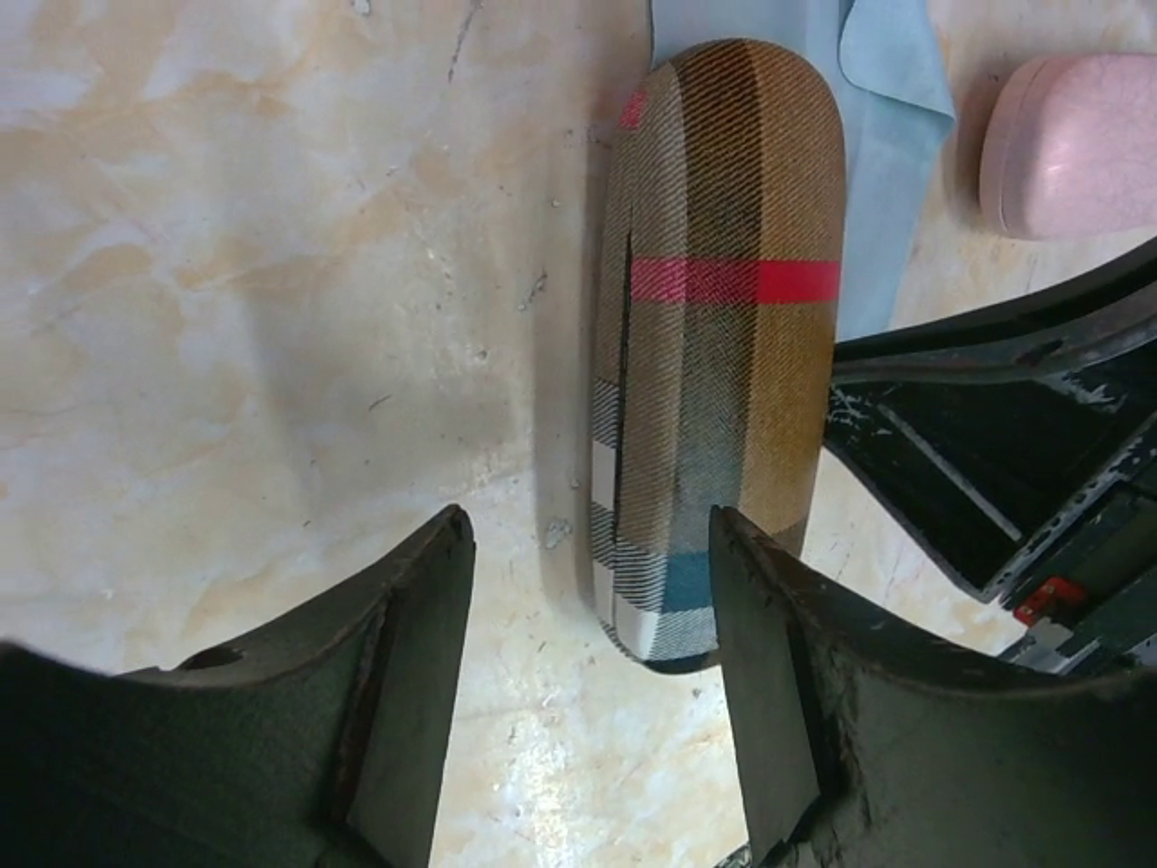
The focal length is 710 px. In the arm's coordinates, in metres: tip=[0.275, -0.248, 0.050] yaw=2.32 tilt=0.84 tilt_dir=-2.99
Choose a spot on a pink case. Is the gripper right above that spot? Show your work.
Pink case: at (1071, 143)
Spot straight below the gripper: (513, 484)
Error right in the picture: about 0.184 m
Error up in the picture: about 0.094 m
Picture right, in the arm's axes = (cos(yaw), sin(yaw)) = (cos(2.32), sin(2.32)) = (-0.681, 0.732)
Picture up, in the arm's axes = (-sin(yaw), cos(yaw)) = (-0.732, -0.681)
Move = error right * picture right + error up * picture up = 0.184 * (-0.681, 0.732) + 0.094 * (-0.732, -0.681) = (-0.194, 0.071) m
Target = tip + move = (0.275, -0.248) + (-0.194, 0.071) = (0.081, -0.177) m
Distance to move = sqrt((-0.194)^2 + 0.071^2) = 0.207 m
Lined up (within 0.02 m)? 0.207 >= 0.02, so no
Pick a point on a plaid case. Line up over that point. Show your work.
Plaid case: at (725, 199)
Spot straight below the gripper: (513, 484)
Error right in the picture: about 0.032 m
Error up in the picture: about 0.067 m
Picture right, in the arm's axes = (cos(yaw), sin(yaw)) = (cos(2.32), sin(2.32)) = (-0.681, 0.732)
Picture up, in the arm's axes = (-sin(yaw), cos(yaw)) = (-0.732, -0.681)
Move = error right * picture right + error up * picture up = 0.032 * (-0.681, 0.732) + 0.067 * (-0.732, -0.681) = (-0.071, -0.022) m
Target = tip + move = (0.275, -0.248) + (-0.071, -0.022) = (0.204, -0.270) m
Distance to move = sqrt((-0.071)^2 + (-0.022)^2) = 0.074 m
Lined up to begin with (within 0.02 m)? 0.074 >= 0.02, so no
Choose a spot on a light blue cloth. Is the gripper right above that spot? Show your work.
Light blue cloth: at (874, 49)
Spot straight below the gripper: (513, 484)
Error right in the picture: about 0.116 m
Error up in the picture: about 0.117 m
Picture right, in the arm's axes = (cos(yaw), sin(yaw)) = (cos(2.32), sin(2.32)) = (-0.681, 0.732)
Picture up, in the arm's axes = (-sin(yaw), cos(yaw)) = (-0.732, -0.681)
Move = error right * picture right + error up * picture up = 0.116 * (-0.681, 0.732) + 0.117 * (-0.732, -0.681) = (-0.165, 0.005) m
Target = tip + move = (0.275, -0.248) + (-0.165, 0.005) = (0.110, -0.243) m
Distance to move = sqrt((-0.165)^2 + 0.005^2) = 0.165 m
Lined up (within 0.02 m)? 0.165 >= 0.02, so no
